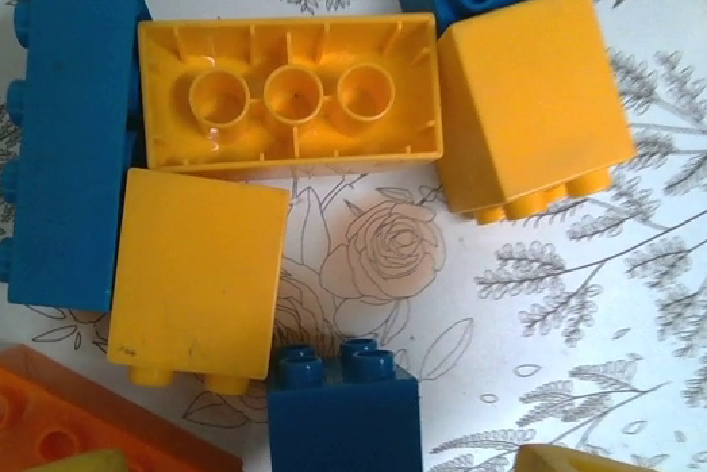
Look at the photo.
Which side of the long blue block seen at (69, 142), left or right in the camera view, faces away from the small blue block seen at (348, 460)?
1. left 2. right
1
Is nudging the long blue block seen at (69, 142) to the left in the camera frame the way to close the gap between it and the gripper?
1. no 2. yes
1
